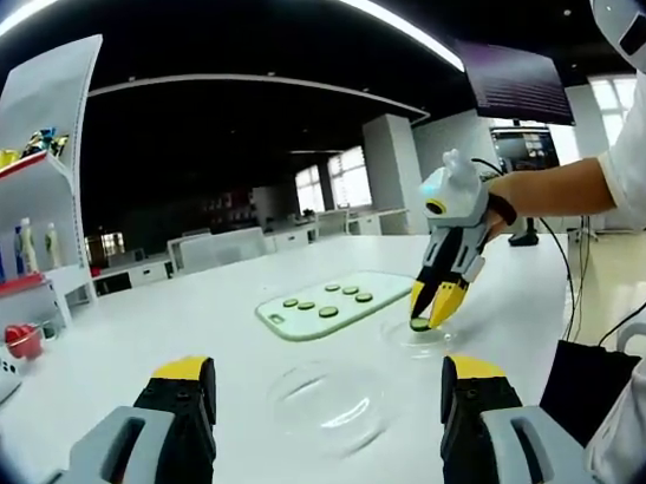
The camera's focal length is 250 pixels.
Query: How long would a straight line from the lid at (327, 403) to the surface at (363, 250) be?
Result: Close to 73.2 cm.
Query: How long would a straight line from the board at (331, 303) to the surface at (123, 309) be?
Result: Around 62.5 cm.
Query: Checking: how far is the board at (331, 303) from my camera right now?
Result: 42.9 cm or so.
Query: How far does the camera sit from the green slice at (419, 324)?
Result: The camera is 26.4 cm from the green slice at (419, 324).
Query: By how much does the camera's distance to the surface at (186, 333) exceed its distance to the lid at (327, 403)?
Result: I'd say 18.6 cm.
